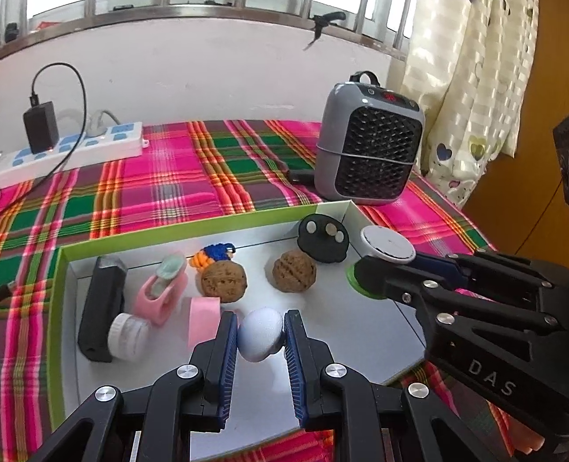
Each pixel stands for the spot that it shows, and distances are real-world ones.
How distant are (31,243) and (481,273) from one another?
0.351 meters

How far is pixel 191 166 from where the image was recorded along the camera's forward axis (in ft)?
1.014

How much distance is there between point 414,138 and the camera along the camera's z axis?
254 mm

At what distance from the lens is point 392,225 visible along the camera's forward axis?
0.283 meters

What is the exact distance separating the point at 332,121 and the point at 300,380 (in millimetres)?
229

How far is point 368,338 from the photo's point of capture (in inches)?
6.92

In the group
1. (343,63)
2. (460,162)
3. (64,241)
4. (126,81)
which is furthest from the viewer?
(460,162)

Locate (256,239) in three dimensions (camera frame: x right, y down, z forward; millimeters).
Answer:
(-23, 6, 215)

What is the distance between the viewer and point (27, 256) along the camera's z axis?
0.522ft

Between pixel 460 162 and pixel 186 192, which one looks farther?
pixel 460 162

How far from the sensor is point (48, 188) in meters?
0.233

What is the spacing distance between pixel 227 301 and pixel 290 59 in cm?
50.7

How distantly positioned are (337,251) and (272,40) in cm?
45.1

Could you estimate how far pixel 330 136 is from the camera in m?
0.249

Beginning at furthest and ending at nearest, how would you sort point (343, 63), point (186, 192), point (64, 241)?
point (343, 63)
point (186, 192)
point (64, 241)

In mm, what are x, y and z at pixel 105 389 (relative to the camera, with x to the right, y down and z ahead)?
(-52, 46, 57)

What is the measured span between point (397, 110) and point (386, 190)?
0.090 metres

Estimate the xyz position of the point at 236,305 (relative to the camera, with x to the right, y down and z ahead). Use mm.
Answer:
(-32, 50, 176)

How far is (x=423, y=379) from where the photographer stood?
15.4 cm

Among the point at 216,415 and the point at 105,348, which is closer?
the point at 216,415

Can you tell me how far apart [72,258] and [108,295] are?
0.050m

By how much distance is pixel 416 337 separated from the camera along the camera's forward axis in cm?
18.2

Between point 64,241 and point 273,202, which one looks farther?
point 273,202
